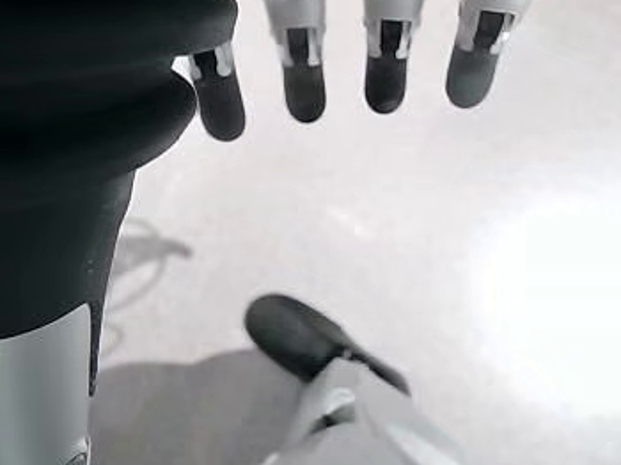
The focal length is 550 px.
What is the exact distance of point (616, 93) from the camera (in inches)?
22.03

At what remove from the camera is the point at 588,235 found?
55.0 centimetres

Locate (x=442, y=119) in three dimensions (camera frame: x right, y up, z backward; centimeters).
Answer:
(14.7, 12.4, -58.7)

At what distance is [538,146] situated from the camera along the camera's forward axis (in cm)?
56.8

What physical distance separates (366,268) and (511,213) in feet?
0.542

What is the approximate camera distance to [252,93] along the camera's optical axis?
62.4cm

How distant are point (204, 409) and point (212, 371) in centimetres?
3.8

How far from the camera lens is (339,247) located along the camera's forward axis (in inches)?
23.22

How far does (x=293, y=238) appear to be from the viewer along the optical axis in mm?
599

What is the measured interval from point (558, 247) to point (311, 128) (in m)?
0.294

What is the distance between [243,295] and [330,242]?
0.110 meters

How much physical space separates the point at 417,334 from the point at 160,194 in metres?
0.323

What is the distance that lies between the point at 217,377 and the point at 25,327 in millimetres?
563

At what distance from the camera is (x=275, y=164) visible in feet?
2.005

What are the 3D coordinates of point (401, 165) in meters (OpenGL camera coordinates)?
(0.101, 0.072, -0.589)

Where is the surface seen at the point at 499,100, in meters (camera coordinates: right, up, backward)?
(0.209, 0.145, -0.580)

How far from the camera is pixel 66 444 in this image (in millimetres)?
71

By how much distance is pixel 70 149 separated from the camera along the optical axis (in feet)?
0.160
